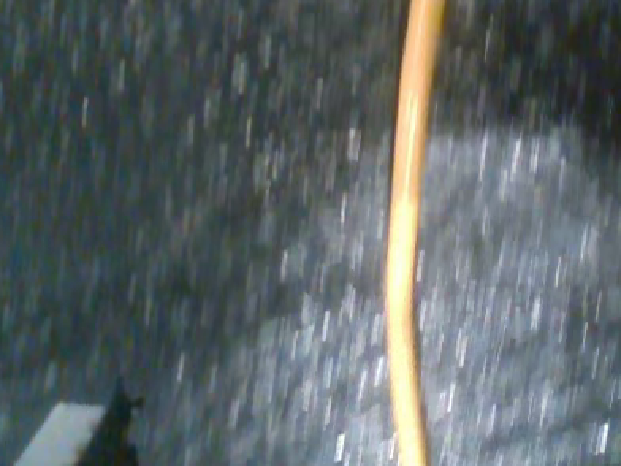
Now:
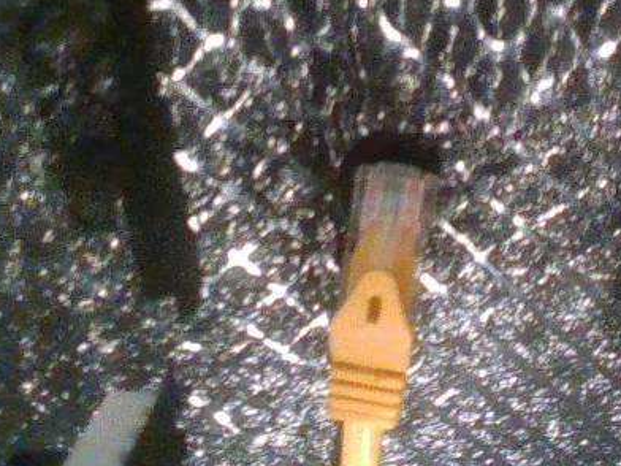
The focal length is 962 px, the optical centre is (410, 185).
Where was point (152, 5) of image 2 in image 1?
out of view
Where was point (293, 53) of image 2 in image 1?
out of view
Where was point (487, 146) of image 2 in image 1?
out of view
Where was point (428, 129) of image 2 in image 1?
out of view
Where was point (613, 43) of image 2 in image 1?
out of view
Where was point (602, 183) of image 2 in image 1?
out of view
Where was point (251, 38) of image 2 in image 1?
out of view
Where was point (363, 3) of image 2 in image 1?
out of view
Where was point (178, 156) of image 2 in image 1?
out of view
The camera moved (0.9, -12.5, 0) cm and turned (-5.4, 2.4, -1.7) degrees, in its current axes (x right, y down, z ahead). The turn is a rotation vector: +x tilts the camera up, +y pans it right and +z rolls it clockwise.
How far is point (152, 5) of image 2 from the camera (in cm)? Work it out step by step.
Same point in image 1: out of view, so can't triangulate
Depth by eye ≈ 12.0 cm
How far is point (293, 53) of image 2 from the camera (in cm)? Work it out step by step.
Same point in image 1: out of view, so can't triangulate
Depth by eye ≈ 12.5 cm
